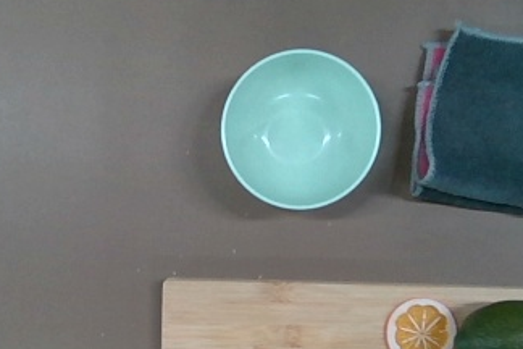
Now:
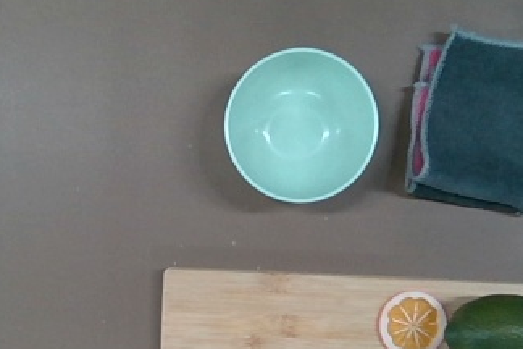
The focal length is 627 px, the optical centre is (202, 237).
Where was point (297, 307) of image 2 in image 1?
[301, 317]
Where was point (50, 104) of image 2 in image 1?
[43, 112]
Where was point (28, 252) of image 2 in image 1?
[24, 265]
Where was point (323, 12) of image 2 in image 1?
[322, 11]
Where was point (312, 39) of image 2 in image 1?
[310, 40]
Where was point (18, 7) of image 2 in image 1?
[8, 14]
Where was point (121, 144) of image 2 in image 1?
[117, 152]
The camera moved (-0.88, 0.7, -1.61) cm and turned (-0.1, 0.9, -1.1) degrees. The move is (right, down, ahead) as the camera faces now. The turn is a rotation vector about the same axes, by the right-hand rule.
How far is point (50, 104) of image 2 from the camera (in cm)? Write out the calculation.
In image 1: (43, 112)
Lens distortion: small
With the camera's turn undone = (43, 112) rotated by (0.1, -0.9, 1.1) degrees = (35, 107)
Shift in x = 35 − 50 = -15 px
Pixels from centre = 35 − 202 = -167 px
Depth = (focal length × move right − pixels from centre × move ahead) ÷ shift = (627 × (-0.88) − (-167) × (-1.61)) ÷ (-15) = (-551.76 − 268.87) ÷ (-15) = -820.63 ÷ (-15) = 54.7 cm
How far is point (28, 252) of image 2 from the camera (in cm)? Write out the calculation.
In image 1: (24, 265)
Lens distortion: small
With the camera's turn undone = (24, 265) rotated by (0.1, -0.9, 1.1) degrees = (13, 260)
Shift in x = 13 − 28 = -15 px
Pixels from centre = 13 − 202 = -189 px
Depth = (focal length × move right − pixels from centre × move ahead) ÷ shift = (627 × (-0.88) − (-189) × (-1.61)) ÷ (-15) = (-551.76 − 304.29) ÷ (-15) = -856.05 ÷ (-15) = 57.1 cm
